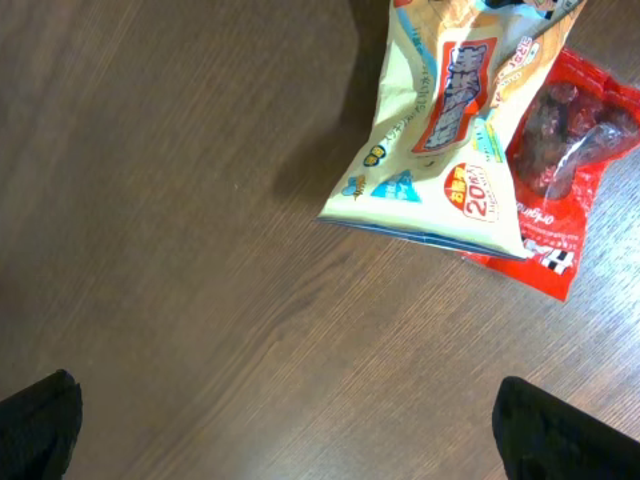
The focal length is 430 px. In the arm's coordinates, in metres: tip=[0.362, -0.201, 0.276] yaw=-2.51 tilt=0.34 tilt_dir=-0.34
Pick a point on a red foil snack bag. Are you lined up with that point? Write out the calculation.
Red foil snack bag: pixel (592, 118)
Where the gripper would land: (352, 231)
Gap right in the picture: about 0.156 m
Gap up in the picture: about 0.086 m
Picture right, in the arm's axes = (cos(yaw), sin(yaw)) = (cos(-2.51), sin(-2.51)) = (-0.807, -0.590)
Picture up, in the arm's axes = (-sin(yaw), cos(yaw)) = (0.590, -0.807)
Move = gap right * picture right + gap up * picture up = 0.156 * (-0.807, -0.590) + 0.086 * (0.590, -0.807) = (-0.075, -0.161) m
New position = tip + move = (0.362, -0.201) + (-0.075, -0.161) = (0.287, -0.362) m
Length of the move = sqrt((-0.075)^2 + (-0.161)^2) = 0.178 m
Lined up (within 0.02 m)? 0.178 >= 0.02, so no
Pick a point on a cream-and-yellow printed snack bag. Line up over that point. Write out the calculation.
Cream-and-yellow printed snack bag: pixel (424, 191)
Where the gripper would land: (352, 231)
Gap right in the picture: about 0.048 m
Gap up in the picture: about 0.038 m
Picture right, in the arm's axes = (cos(yaw), sin(yaw)) = (cos(-2.51), sin(-2.51)) = (-0.807, -0.590)
Picture up, in the arm's axes = (-sin(yaw), cos(yaw)) = (0.590, -0.807)
Move = gap right * picture right + gap up * picture up = 0.048 * (-0.807, -0.590) + 0.038 * (0.590, -0.807) = (-0.016, -0.059) m
New position = tip + move = (0.362, -0.201) + (-0.016, -0.059) = (0.346, -0.260) m
Length of the move = sqrt((-0.016)^2 + (-0.059)^2) = 0.061 m
Already lined up (within 0.02 m)? 0.061 >= 0.02, so no
